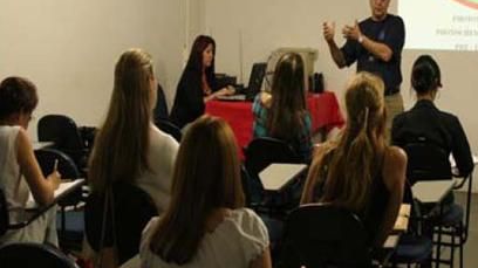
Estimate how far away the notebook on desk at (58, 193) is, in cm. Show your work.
Endpoints: (26, 204), (84, 181)
True span: about 24.7 cm
Span in pixels = sqrt((84 - 26)^2 + (204 - 181)^2) = 62 px
Focal length: about 800 px
Depth = focal length * true span / span in pixels = 800 * 24.7 / 62 = 318.7 cm
